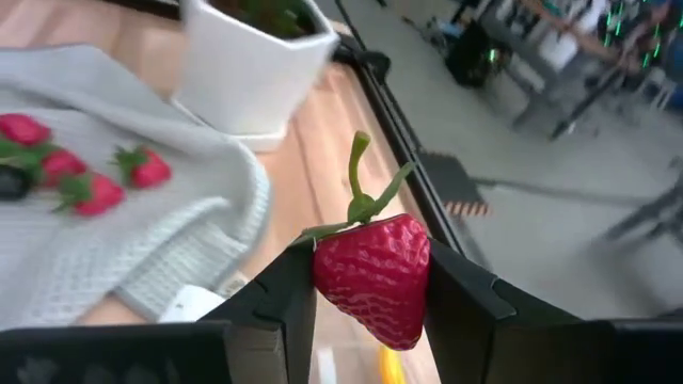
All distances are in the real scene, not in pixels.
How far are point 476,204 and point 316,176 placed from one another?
1815 mm

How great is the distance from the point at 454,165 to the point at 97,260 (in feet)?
7.123

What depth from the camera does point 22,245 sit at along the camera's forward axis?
22.9 cm

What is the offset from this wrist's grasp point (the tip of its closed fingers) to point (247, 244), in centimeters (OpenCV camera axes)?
(-8.7, 2.6, 18.0)

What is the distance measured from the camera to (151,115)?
0.310 meters

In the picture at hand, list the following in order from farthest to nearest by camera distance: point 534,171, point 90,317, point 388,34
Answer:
1. point 388,34
2. point 534,171
3. point 90,317

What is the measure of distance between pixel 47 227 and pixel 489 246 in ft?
6.149

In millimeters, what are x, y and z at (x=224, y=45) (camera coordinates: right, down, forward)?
(-92, -118, 279)

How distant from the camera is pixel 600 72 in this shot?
2953 mm

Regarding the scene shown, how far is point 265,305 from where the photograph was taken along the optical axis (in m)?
0.065

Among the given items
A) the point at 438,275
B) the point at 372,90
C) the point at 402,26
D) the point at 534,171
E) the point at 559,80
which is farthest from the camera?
the point at 402,26

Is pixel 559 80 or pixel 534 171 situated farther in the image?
pixel 559 80

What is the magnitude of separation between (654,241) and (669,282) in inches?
17.20

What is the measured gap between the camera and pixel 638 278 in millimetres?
2158

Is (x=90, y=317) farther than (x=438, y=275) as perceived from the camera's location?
Yes

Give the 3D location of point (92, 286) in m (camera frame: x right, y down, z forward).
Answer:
(-0.156, 0.060, 0.217)

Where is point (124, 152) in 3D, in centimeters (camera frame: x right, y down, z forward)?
(-17.7, -3.2, 28.5)

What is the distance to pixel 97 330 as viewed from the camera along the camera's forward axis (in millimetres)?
36

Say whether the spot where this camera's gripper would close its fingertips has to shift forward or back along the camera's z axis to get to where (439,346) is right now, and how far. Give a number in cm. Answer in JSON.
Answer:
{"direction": "back", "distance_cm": 2.5}

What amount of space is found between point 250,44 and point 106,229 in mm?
177

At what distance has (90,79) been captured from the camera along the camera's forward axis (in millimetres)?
334

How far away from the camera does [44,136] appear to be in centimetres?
26.6

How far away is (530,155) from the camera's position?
9.226 ft

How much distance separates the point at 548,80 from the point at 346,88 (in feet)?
10.143

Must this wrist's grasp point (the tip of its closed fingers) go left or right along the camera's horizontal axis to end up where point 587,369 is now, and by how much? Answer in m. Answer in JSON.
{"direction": "right", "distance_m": 0.019}

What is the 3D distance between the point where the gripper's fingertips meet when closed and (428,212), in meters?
0.319

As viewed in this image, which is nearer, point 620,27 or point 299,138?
point 299,138
